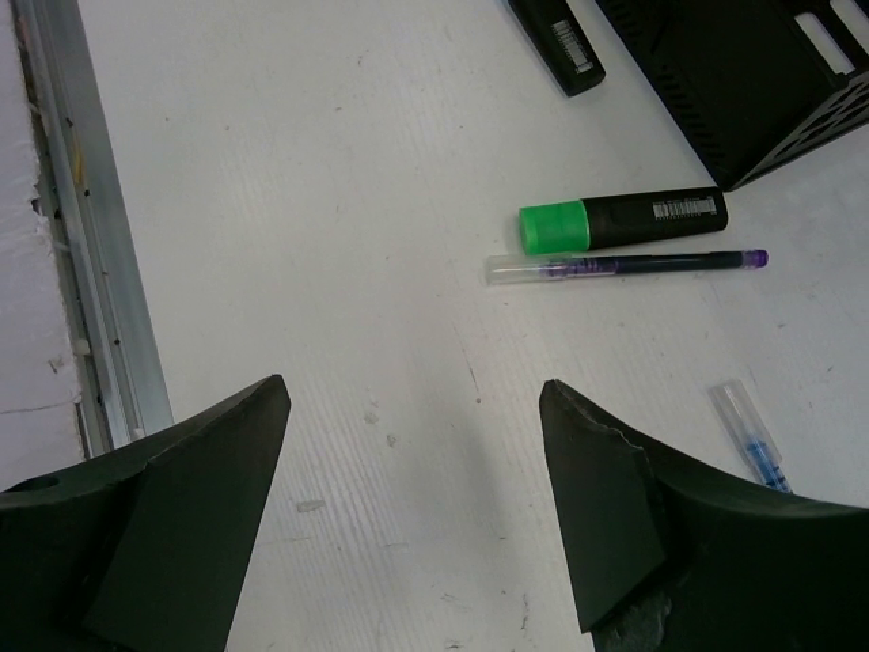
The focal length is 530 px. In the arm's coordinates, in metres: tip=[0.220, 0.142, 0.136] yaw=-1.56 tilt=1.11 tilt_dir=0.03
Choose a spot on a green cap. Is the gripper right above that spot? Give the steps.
Green cap: at (557, 227)
Where the gripper would land: (430, 420)
Gap right in the image ≈ 0.064 m
Gap up in the image ≈ 0.095 m
Image right, in the arm's axes = (cos(yaw), sin(yaw)) = (cos(-1.56), sin(-1.56)) = (0.011, -1.000)
Image up, in the arm's axes = (-sin(yaw), cos(yaw)) = (1.000, 0.011)
Move = gap right × image right + gap up × image up = 0.064 × (0.011, -1.000) + 0.095 × (1.000, 0.011) = (0.096, -0.063) m
Target = tip + move = (0.220, 0.142) + (0.096, -0.063) = (0.316, 0.079) m
Length of the move = √(0.096² + (-0.063)²) = 0.115 m
Lined up (within 0.02 m)? 0.115 ≥ 0.02, so no
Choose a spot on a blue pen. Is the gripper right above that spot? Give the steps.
Blue pen: at (735, 406)
Where the gripper would land: (430, 420)
Gap right in the image ≈ 0.151 m
Gap up in the image ≈ 0.006 m
Image right, in the arm's axes = (cos(yaw), sin(yaw)) = (cos(-1.56), sin(-1.56)) = (0.011, -1.000)
Image up, in the arm's axes = (-sin(yaw), cos(yaw)) = (1.000, 0.011)
Move = gap right × image right + gap up × image up = 0.151 × (0.011, -1.000) + 0.006 × (1.000, 0.011) = (0.008, -0.151) m
Target = tip + move = (0.220, 0.142) + (0.008, -0.151) = (0.228, -0.009) m
Length of the move = √(0.008² + (-0.151)²) = 0.151 m
Lined up (within 0.02 m)? 0.151 ≥ 0.02, so no
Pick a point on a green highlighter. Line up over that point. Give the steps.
Green highlighter: at (617, 220)
Where the gripper would land: (430, 420)
Gap right in the image ≈ 0.094 m
Gap up in the image ≈ 0.099 m
Image right, in the arm's axes = (cos(yaw), sin(yaw)) = (cos(-1.56), sin(-1.56)) = (0.011, -1.000)
Image up, in the arm's axes = (-sin(yaw), cos(yaw)) = (1.000, 0.011)
Move = gap right × image right + gap up × image up = 0.094 × (0.011, -1.000) + 0.099 × (1.000, 0.011) = (0.100, -0.093) m
Target = tip + move = (0.220, 0.142) + (0.100, -0.093) = (0.320, 0.049) m
Length of the move = √(0.100² + (-0.093)²) = 0.137 m
Lined up before moving (within 0.02 m)? 0.137 ≥ 0.02, so no
